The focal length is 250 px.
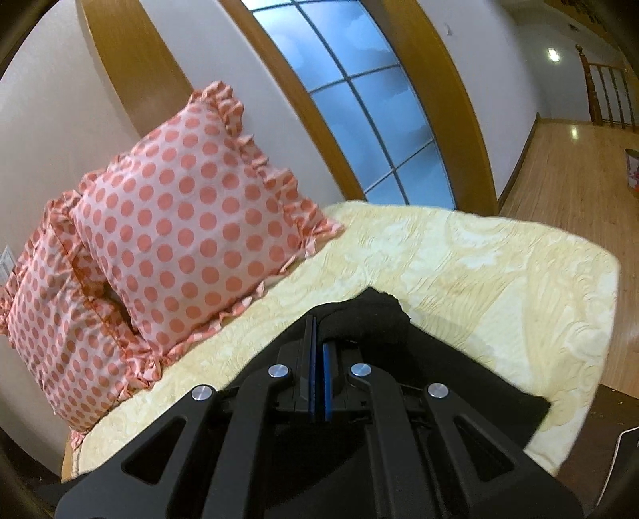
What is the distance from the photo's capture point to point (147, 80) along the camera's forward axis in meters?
0.36

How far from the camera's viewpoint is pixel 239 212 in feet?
1.23

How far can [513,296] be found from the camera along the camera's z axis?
6.46 inches

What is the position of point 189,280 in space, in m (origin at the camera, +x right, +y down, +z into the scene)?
(-0.207, 0.034, 0.354)

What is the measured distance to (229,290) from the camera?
38.1cm

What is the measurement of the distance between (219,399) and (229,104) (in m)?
0.55

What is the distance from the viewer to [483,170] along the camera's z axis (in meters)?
1.10

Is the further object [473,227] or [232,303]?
[232,303]

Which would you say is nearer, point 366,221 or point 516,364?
point 516,364

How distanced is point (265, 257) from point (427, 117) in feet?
4.35

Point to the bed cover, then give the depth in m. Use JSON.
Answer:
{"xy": [479, 272], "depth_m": 0.205}

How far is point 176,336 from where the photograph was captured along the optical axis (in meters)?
0.37

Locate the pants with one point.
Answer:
(372, 319)

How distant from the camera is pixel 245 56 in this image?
0.45 metres

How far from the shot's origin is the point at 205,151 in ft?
1.16

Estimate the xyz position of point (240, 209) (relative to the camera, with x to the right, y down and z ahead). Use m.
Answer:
(-0.127, -0.080, 0.376)

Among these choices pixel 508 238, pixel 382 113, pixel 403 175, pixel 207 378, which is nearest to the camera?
pixel 508 238

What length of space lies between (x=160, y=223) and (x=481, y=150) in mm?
1441

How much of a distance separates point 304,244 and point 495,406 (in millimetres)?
381
